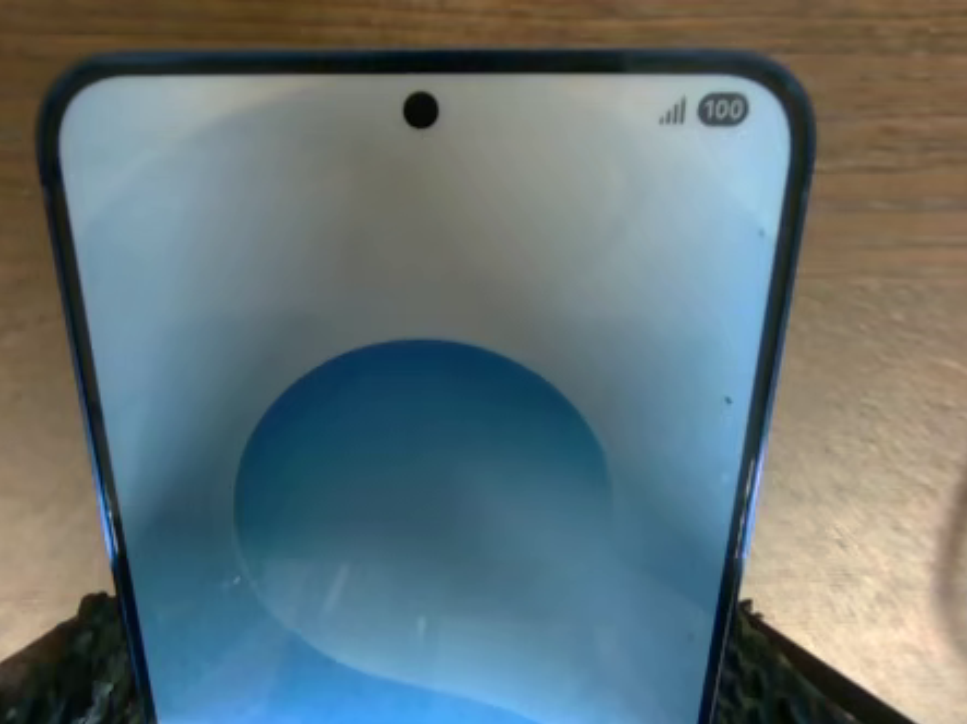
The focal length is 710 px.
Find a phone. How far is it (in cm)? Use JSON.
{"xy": [428, 258], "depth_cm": 7.0}
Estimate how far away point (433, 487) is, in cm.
7.8
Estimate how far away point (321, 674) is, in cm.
8.7
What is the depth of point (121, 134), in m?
0.067
